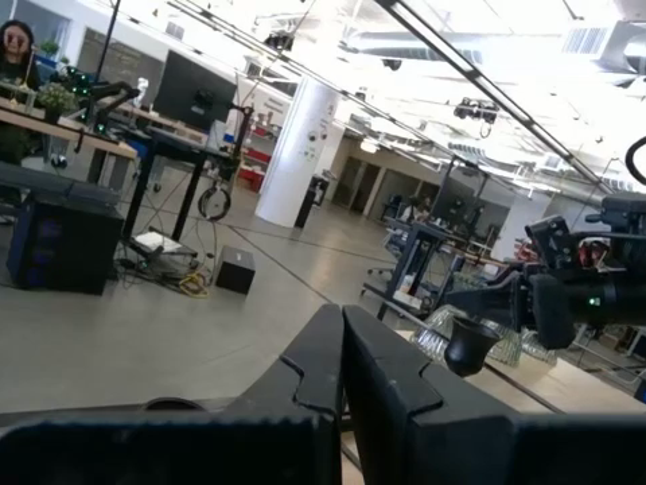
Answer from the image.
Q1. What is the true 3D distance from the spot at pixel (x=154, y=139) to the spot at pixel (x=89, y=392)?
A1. 1.94 m.

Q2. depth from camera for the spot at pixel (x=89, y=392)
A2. 1.70 m.

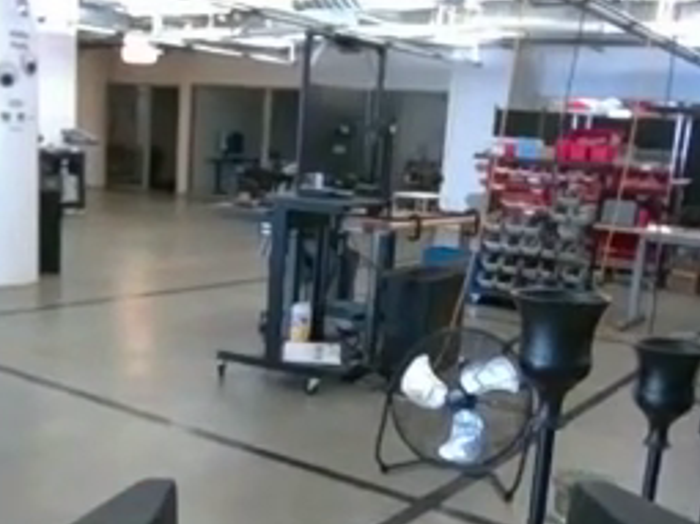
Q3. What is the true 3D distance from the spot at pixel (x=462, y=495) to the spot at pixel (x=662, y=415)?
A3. 3.00 m.

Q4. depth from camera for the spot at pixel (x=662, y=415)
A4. 0.37 m.

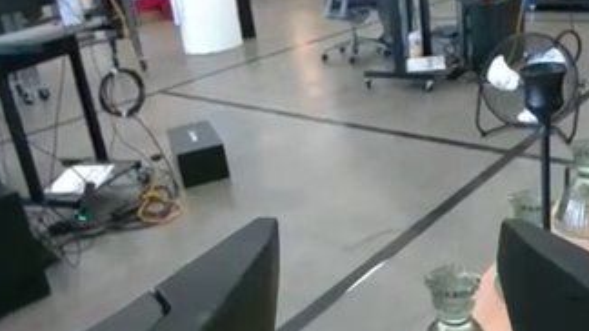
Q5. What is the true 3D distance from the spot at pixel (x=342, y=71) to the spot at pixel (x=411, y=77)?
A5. 0.86 m.

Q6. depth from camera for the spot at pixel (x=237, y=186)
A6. 3.38 m.

